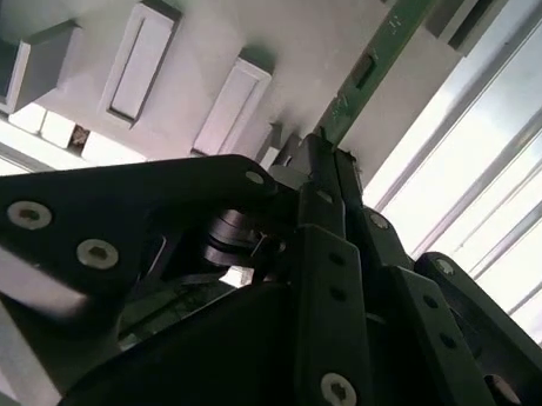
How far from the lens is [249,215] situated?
4.39 inches

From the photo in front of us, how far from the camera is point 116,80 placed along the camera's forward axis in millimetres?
214

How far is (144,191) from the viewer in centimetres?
9.4

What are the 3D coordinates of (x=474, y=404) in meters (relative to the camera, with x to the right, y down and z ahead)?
(0.032, 0.032, 0.072)

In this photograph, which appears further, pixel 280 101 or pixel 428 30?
pixel 280 101

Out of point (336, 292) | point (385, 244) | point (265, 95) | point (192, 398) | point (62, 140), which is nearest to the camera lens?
point (192, 398)

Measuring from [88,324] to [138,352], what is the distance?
11mm

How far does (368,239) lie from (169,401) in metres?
0.07

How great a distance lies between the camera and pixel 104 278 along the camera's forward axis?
0.07 m

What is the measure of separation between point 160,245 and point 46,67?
14.4cm

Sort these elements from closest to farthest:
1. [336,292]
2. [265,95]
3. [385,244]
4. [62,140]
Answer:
[336,292] < [385,244] < [265,95] < [62,140]

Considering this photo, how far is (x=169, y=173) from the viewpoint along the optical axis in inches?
4.09

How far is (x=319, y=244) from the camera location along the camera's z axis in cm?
9.7

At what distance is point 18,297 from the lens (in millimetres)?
73

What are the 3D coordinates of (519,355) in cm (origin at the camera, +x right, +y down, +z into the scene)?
(5.4, 3.3, 9.9)

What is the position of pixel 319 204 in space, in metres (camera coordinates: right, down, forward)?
(0.013, 0.000, 0.121)

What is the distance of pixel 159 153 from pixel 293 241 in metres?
0.16

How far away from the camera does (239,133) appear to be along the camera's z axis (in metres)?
0.23

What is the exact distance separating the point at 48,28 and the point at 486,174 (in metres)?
0.22

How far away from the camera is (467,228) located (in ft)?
0.87

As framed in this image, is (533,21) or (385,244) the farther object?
(533,21)

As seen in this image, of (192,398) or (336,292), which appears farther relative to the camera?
(336,292)

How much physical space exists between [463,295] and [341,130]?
7.3cm
